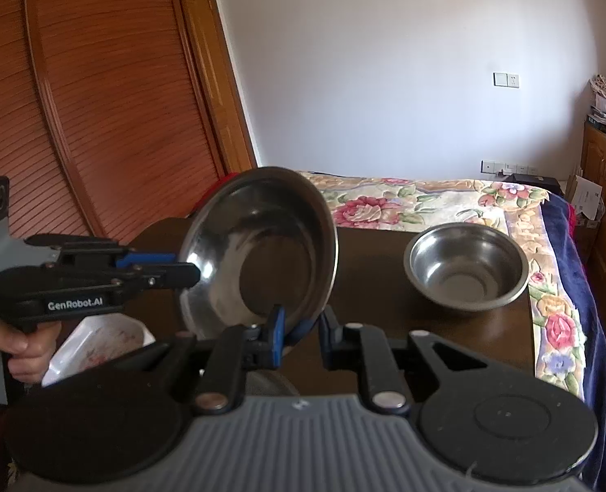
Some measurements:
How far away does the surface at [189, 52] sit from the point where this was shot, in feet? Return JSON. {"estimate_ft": 3.7}
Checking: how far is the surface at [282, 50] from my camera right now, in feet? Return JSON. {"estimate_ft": 6.5}
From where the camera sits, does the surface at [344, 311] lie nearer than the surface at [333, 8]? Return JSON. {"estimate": true}
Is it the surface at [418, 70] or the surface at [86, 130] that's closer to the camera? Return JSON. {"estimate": "surface at [86, 130]"}
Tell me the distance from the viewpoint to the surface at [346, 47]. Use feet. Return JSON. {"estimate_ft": 5.8}
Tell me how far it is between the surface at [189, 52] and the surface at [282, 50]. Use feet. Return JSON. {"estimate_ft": 3.6}
